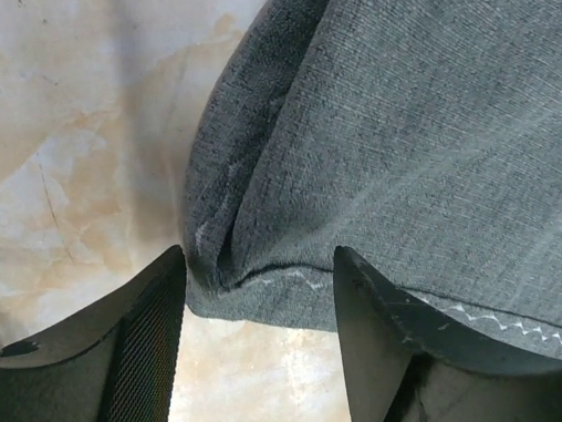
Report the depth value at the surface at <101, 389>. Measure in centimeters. Close to 6.8 cm.
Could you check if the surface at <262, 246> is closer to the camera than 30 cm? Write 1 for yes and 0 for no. 1
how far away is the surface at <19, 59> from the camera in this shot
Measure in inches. Maybe 4.7 in.
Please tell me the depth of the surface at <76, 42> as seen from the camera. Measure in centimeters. It's 12.1 cm away.
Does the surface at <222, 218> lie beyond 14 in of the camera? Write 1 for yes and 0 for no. 0
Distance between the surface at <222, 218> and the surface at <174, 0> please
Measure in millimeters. My estimate is 64 mm.
